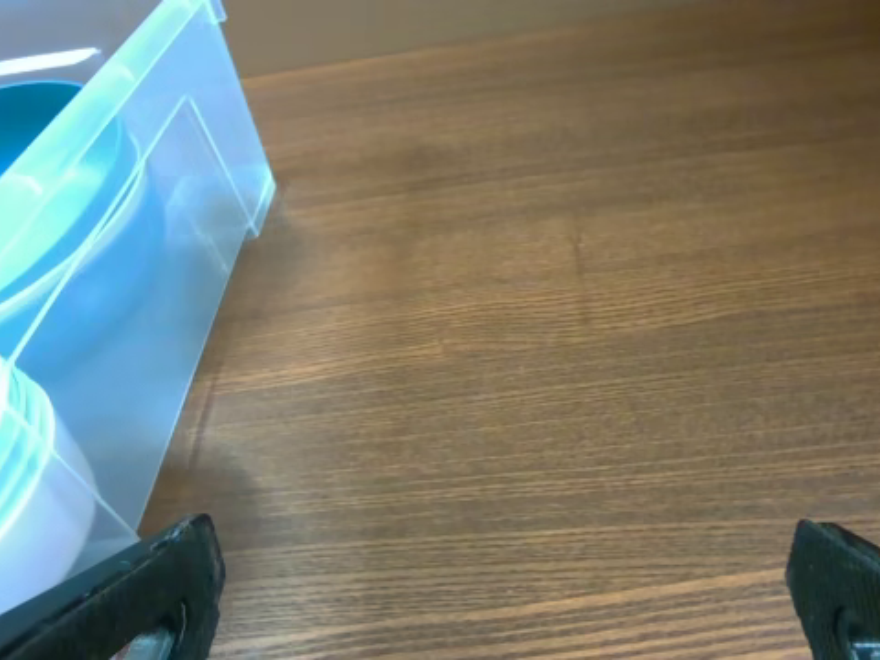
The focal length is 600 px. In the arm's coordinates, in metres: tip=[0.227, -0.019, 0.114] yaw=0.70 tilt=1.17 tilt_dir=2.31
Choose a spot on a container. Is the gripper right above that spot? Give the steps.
Container: at (109, 180)
Where the gripper would land: below the picture
Gap right in the picture ≈ -0.165 m
Gap up in the picture ≈ 0.159 m
Picture right, in the arm's axes = (cos(yaw), sin(yaw)) = (cos(0.70), sin(0.70)) = (0.765, 0.644)
Picture up, in the arm's axes = (-sin(yaw), cos(yaw)) = (-0.644, 0.765)
Move = gap right × picture right + gap up × picture up = -0.165 × (0.765, 0.644) + 0.159 × (-0.644, 0.765) = (-0.229, 0.015) m
New position = tip + move = (0.227, -0.019) + (-0.229, 0.015) = (-0.002, -0.004) m
Length of the move = √((-0.229)² + 0.015²) = 0.229 m
Lined up (within 0.02 m)? 0.229 ≥ 0.02, so no
